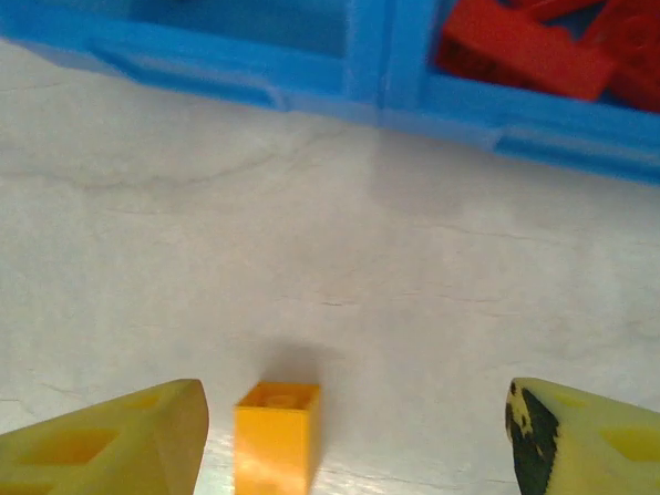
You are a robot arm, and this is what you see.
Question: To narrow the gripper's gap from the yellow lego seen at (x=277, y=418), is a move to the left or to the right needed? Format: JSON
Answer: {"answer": "left"}

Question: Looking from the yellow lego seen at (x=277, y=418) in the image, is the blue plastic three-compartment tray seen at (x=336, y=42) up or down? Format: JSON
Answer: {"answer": "up"}

